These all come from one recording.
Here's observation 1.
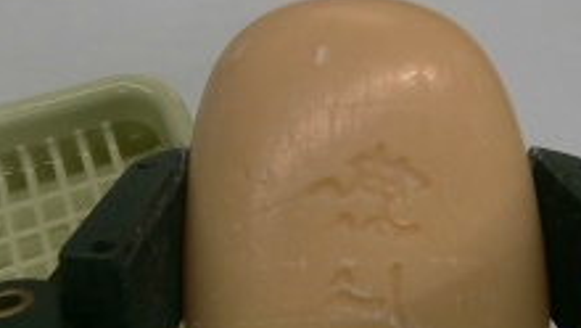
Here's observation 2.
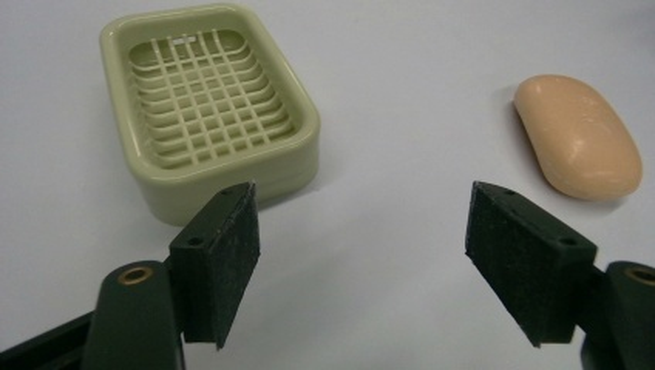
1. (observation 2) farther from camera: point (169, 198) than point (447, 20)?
no
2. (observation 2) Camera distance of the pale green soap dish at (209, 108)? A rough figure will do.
About 17 cm.
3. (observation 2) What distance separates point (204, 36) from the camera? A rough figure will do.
Somewhere near 20 cm.
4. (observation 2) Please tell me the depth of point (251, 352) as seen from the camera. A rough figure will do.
The depth is 13 cm.
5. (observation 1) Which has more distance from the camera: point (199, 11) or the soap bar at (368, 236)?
Point (199, 11), it's more distant.
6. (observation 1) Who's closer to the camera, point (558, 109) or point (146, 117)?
That's point (146, 117).
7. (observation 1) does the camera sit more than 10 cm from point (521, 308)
no
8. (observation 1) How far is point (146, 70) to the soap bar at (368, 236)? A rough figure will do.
I get 17 cm.
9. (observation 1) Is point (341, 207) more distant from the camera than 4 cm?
yes
